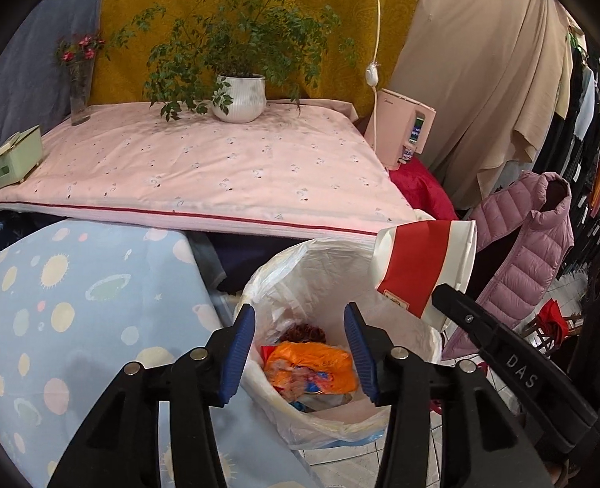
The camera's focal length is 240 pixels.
Which is nearer in depth, the white bag near (321, 273) or point (426, 75)?
The white bag near (321, 273).

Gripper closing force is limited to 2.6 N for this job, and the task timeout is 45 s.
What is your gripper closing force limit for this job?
Your gripper closing force is limited to 2.6 N.

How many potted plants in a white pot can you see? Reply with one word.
One

Is point (471, 162) in excess of 50 centimeters from the lens?
Yes.

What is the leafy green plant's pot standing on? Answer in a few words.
The pink cloth-covered table

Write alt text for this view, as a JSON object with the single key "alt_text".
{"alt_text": "A two-fingered gripper above a lined trash bin, with a red and white paper cup at its rim and cloth-covered tables around it."}

How far is point (418, 63) from where the picture was taken? No need to be exact.
57 centimeters.

